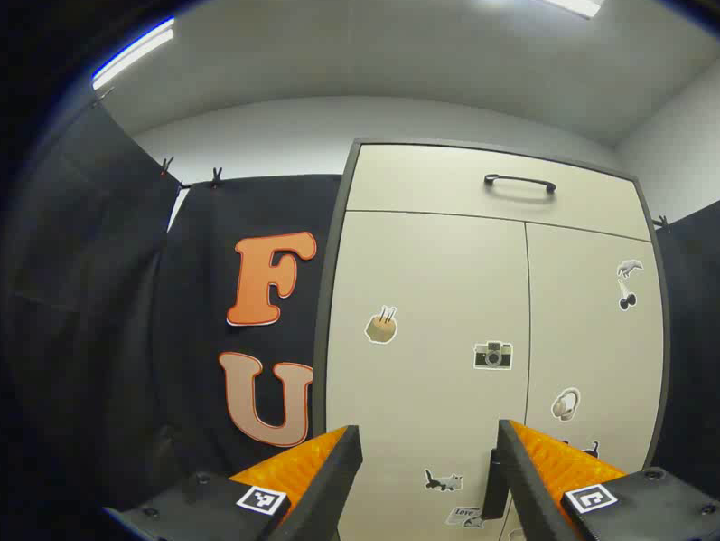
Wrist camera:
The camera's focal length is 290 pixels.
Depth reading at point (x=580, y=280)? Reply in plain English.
Depth: 30.3 centimeters.

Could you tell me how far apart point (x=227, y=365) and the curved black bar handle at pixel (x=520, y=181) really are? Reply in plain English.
Best guess: 92.2 centimeters.

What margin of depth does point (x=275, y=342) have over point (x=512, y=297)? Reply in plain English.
Something like 49.0 centimeters.

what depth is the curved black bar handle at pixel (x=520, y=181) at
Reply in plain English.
The camera is 37.6 centimeters from the curved black bar handle at pixel (x=520, y=181).

